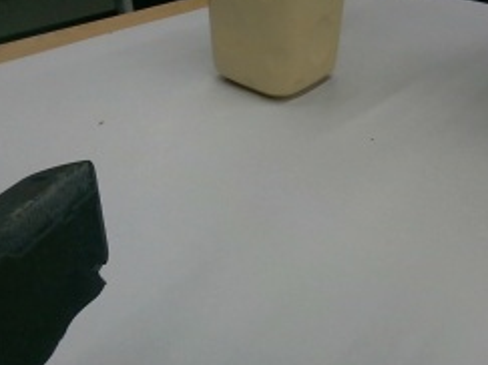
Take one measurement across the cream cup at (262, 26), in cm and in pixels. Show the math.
Physical size ≈ 9.6 cm
Edges: (211, 26), (340, 26)
Apparent size = 340 - 211 = 129 px
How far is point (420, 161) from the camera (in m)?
0.28
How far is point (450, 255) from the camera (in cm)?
21.9
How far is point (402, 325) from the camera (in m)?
0.18
